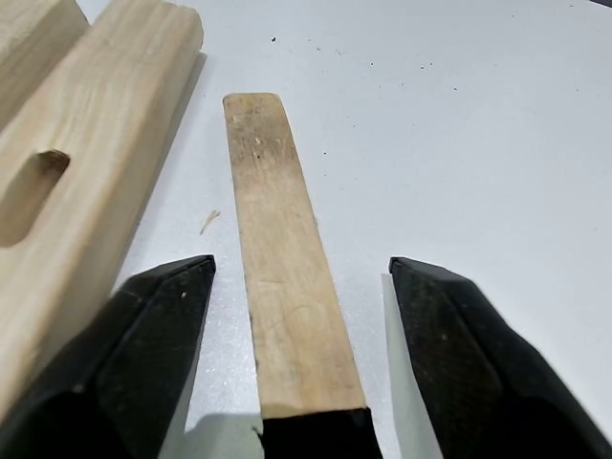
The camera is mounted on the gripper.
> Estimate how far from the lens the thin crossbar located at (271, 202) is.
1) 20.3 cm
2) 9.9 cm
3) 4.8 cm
2) 9.9 cm
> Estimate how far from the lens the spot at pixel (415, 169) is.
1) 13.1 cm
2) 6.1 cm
1) 13.1 cm
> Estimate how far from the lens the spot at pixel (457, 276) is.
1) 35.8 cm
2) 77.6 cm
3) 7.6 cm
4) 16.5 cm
3) 7.6 cm
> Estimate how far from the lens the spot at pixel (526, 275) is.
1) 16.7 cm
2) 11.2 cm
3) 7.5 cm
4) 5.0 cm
2) 11.2 cm
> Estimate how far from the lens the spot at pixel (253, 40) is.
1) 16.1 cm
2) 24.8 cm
1) 16.1 cm
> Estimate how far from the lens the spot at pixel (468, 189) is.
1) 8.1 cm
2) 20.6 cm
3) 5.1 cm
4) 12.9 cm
4) 12.9 cm
